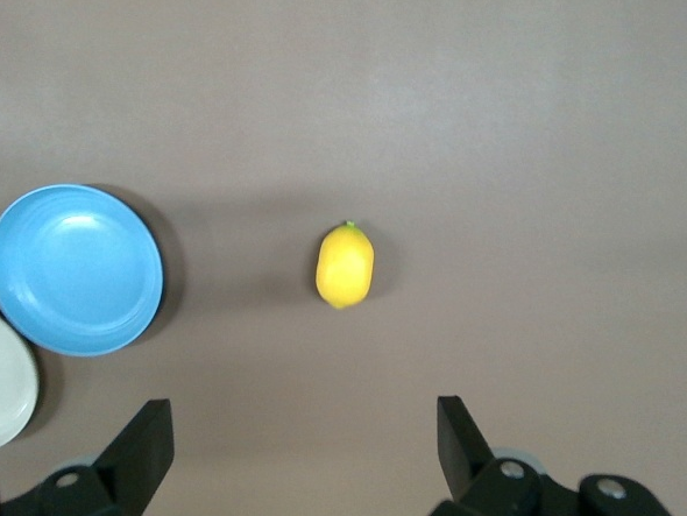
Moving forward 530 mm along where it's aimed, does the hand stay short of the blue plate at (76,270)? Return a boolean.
False
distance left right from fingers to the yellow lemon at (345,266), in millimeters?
23 mm right.
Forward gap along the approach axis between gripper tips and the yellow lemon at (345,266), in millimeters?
About 286 mm.
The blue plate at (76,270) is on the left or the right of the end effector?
Left.
